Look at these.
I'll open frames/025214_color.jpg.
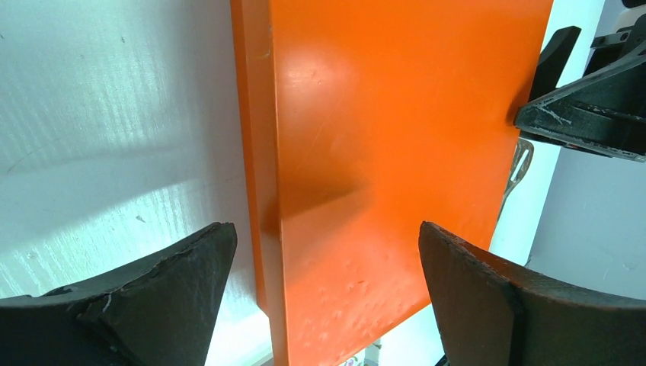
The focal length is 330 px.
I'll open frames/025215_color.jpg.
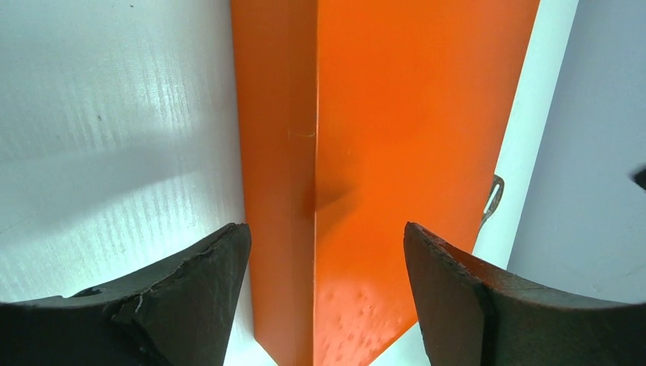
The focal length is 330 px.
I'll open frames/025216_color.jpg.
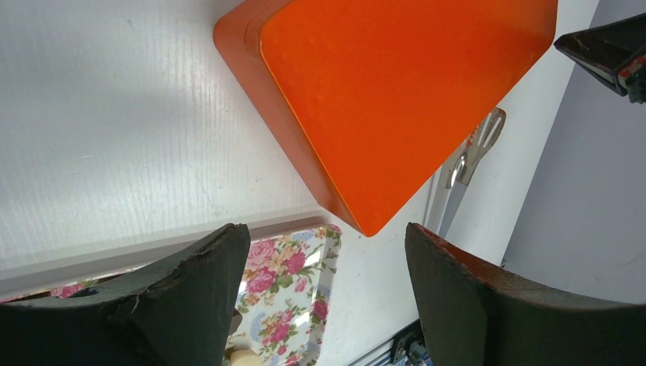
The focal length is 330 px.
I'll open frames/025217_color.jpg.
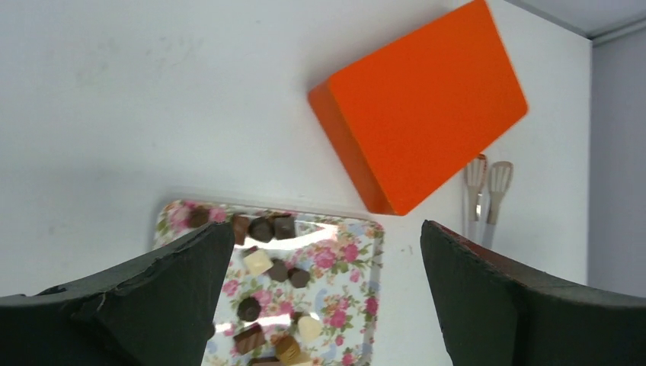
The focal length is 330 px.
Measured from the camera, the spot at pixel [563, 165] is 0.690 meters away.
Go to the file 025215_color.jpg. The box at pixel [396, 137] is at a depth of 0.177 meters.
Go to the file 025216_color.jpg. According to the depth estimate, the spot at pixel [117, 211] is 0.221 meters from the camera.
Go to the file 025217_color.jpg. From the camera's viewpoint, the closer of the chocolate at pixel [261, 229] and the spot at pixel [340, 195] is the chocolate at pixel [261, 229].
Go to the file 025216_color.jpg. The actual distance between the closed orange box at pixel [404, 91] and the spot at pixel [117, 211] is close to 0.219 meters.
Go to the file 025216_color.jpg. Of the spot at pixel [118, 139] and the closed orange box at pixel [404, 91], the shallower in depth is the spot at pixel [118, 139].
